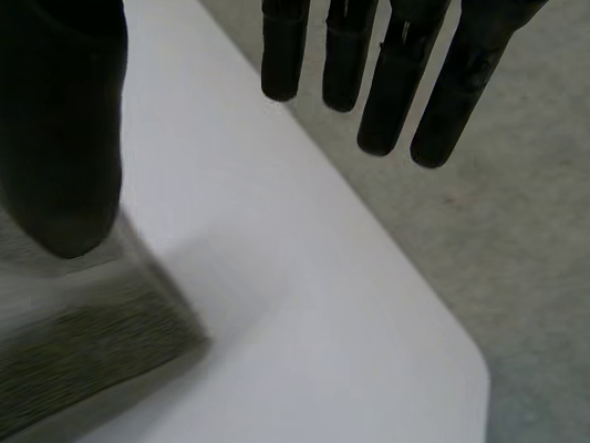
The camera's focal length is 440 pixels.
Question: Depth-wise, the spot at pixel [303, 309] or the spot at pixel [148, 381]: which comes first?
Answer: spot at pixel [148, 381]

Question: Give me the direct distance from the spot at pixel [479, 111] to the spot at pixel [148, 381]. [millimeters] Digits only.
Answer: 526

Question: Give me the range from the camera to the spot at pixel [213, 275]. [millimeters] Digits only.
Answer: 368

Question: For this image, determine the depth of the spot at pixel [270, 383]. [millimeters] Digits only.
Answer: 343

Question: Any idea how far the spot at pixel [270, 383] is from the spot at pixel [317, 363] (millimeters)? Digits only.
Answer: 64

